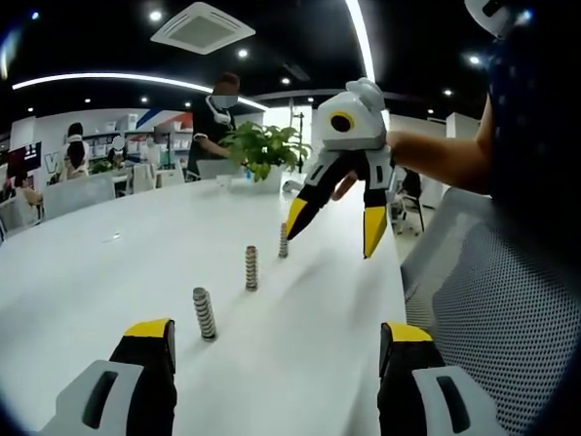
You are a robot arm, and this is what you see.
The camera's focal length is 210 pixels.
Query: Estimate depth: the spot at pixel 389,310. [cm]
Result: 21.3 centimeters from the camera.
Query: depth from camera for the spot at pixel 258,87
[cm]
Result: About 432.9 centimeters from the camera.
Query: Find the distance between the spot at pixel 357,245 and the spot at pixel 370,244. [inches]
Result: I get 9.2 inches.
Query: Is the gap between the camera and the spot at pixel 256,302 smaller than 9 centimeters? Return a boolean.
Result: False
